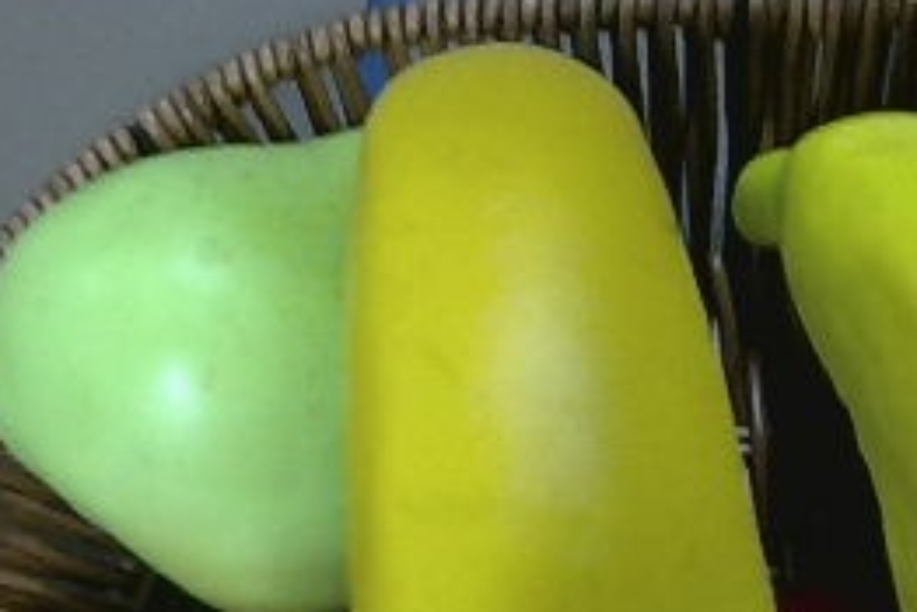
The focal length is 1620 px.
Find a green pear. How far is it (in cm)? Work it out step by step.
Location: (162, 330)
Edges: (159, 572), (172, 152)
Span in the image = √((172 - 159)² + (572 - 152)²) = 420 px
Actual span ≈ 6.0 cm
Depth = focal length × actual span / span in the image = 1620 × 6.0 / 420 = 23.1 cm
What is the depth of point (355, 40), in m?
0.27
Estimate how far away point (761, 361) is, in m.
0.28
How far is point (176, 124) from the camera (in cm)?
27.0
